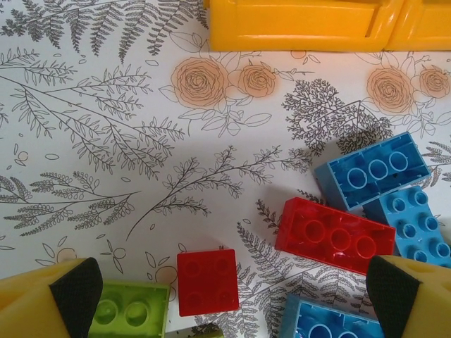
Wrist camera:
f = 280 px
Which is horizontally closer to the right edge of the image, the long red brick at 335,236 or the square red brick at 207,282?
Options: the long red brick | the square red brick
the long red brick
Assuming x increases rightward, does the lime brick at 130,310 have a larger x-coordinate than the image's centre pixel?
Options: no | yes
no
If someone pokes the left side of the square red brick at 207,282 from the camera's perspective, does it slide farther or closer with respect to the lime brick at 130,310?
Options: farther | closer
farther
